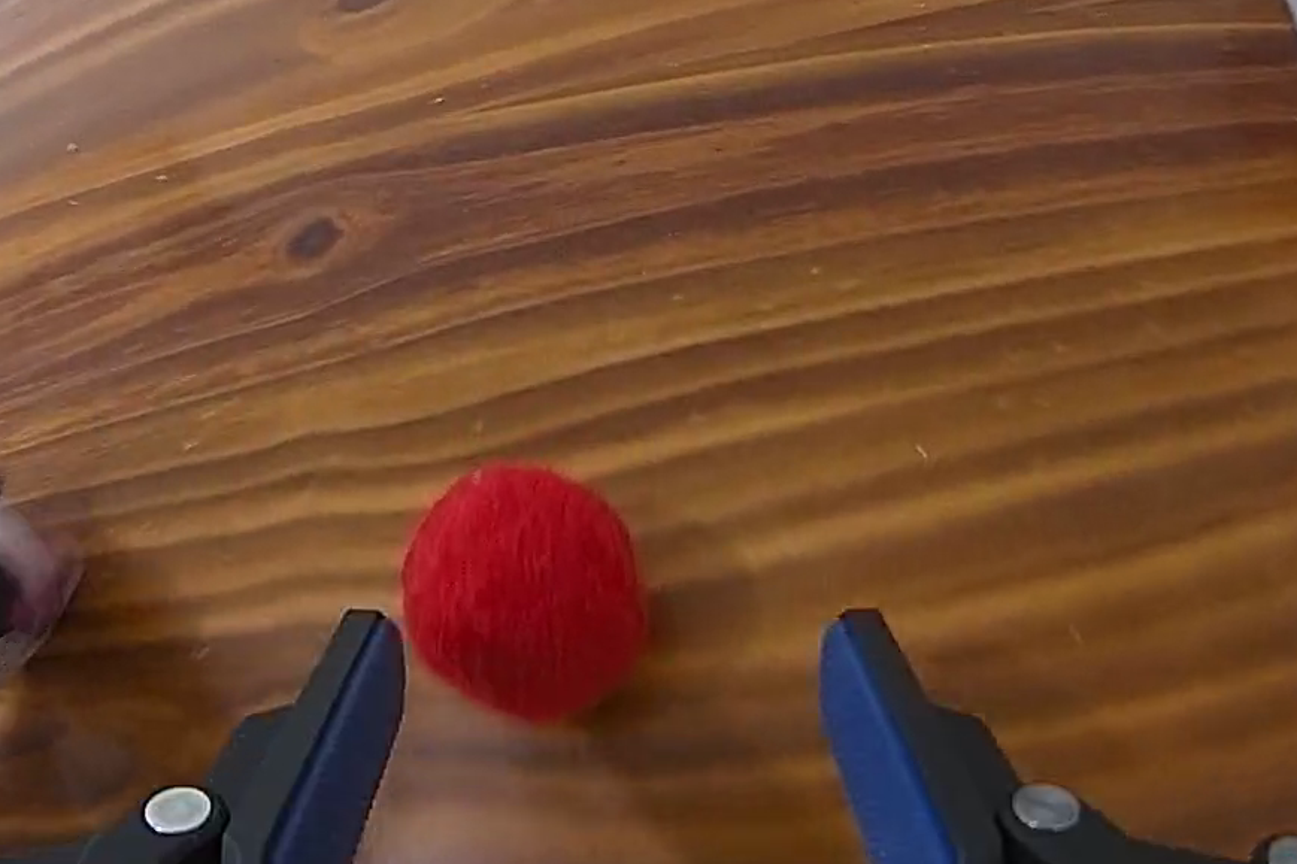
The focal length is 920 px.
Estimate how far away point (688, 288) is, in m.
0.19
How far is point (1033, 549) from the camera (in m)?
0.15
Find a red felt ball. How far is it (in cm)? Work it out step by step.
Location: (523, 591)
Endpoints: (413, 534), (640, 647)
Apparent size = √((640 − 413)² + (647 − 534)²) = 254 px
Actual size ≈ 4.0 cm
Depth = focal length × actual size / apparent size = 920 × 4.0 / 254 = 14.5 cm
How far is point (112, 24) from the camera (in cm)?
31.9
